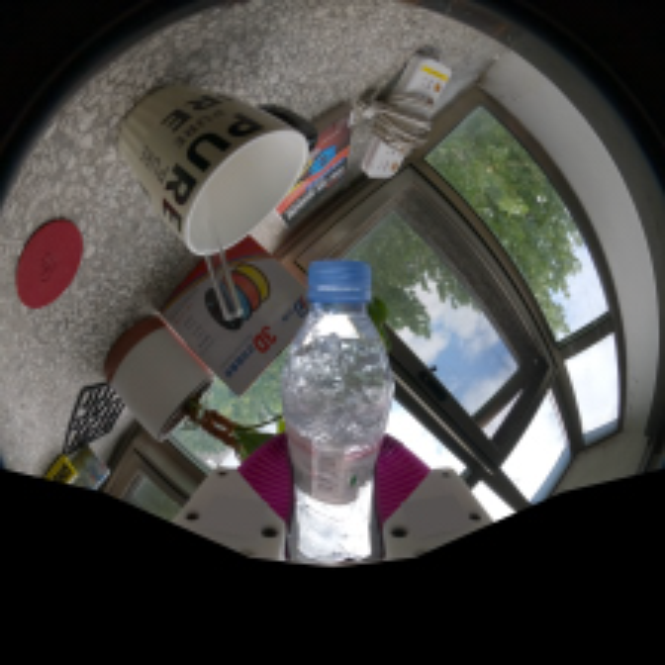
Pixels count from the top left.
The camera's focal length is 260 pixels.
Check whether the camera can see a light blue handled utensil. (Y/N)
N

